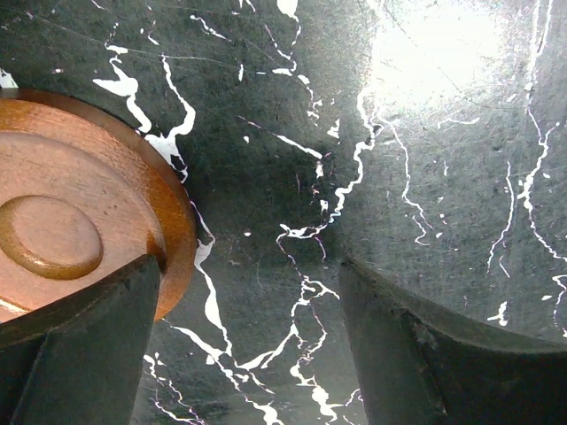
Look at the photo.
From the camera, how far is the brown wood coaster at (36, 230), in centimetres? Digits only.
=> 14.0
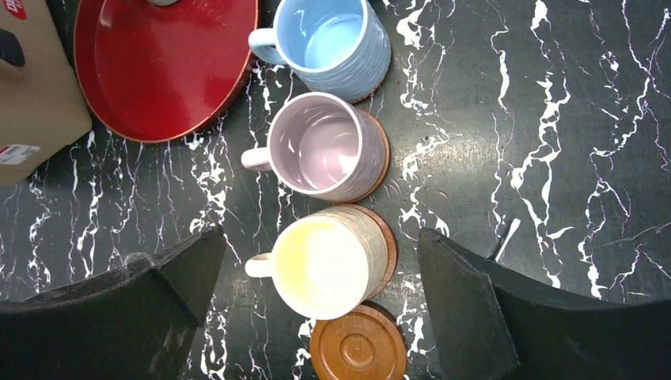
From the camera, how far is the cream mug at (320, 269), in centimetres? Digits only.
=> 32.9
